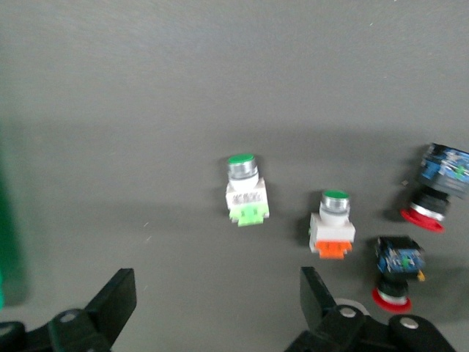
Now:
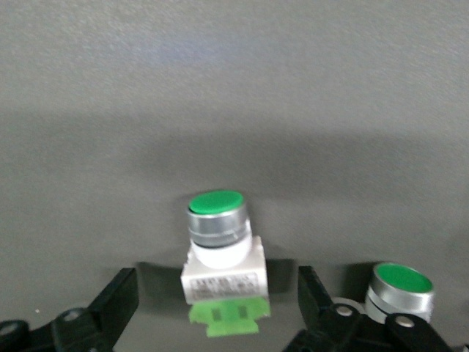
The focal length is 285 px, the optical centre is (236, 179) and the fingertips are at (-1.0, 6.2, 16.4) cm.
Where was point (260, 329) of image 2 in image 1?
[264, 220]
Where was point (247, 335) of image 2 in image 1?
[257, 225]
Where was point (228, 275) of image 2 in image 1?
[248, 192]
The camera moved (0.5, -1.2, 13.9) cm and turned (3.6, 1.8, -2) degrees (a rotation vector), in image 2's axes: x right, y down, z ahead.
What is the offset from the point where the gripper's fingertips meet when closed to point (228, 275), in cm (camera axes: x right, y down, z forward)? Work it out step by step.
In image 1: (248, 192)
Lens distortion: small
Corrected for the turn = (248, 192) rotated by (-3.6, -1.8, 2) degrees = (238, 210)
Parallax in y = 210 − 275 = -65 px
Pixels from centre = 210 − 179 = 31 px
Depth = (focal length × move down − pixels from centre × move ahead) / parallax = (285 × (-1.2) − 31 × 13.9) / (-65) = (-342 − 430.9) / (-65) = -772.9 / (-65) = 11.9 cm
Right of the camera = (x − centre x) × depth / focal length = (228 − 236) × 11.9 / 285 = -0.3 cm
Down from the camera = (y − centre y) × depth / focal length = (275 − 179) × 11.9 / 285 = 4.0 cm
Offset = (right, down, depth) − fingertips = (-0.3, 4.0, 11.9) − (-1.0, 6.2, 16.4) = (0.7, -2.2, -4.5) cm
Would closing now pinch that exact spot? no
